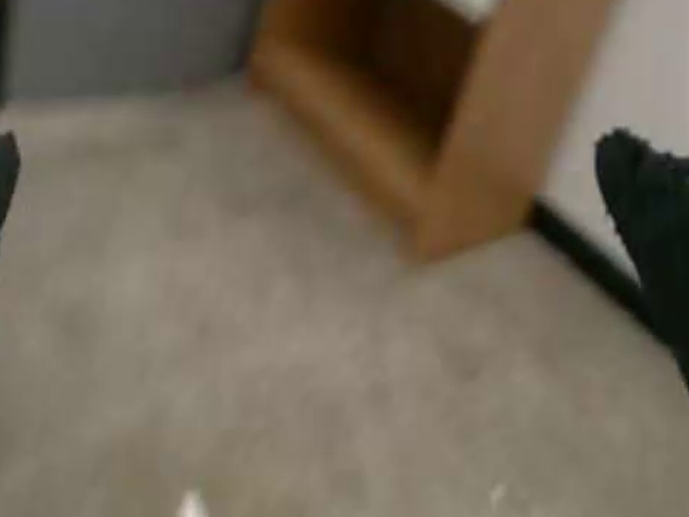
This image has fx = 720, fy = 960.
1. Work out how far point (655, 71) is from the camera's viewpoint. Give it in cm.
roughly 108.8 cm
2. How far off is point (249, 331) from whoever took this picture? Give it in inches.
roughly 31.2 in
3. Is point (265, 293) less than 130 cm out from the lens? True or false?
true
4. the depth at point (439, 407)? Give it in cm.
roughly 83.5 cm
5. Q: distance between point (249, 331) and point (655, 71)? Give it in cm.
roughly 68.4 cm
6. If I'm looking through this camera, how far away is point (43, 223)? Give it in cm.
roughly 77.2 cm
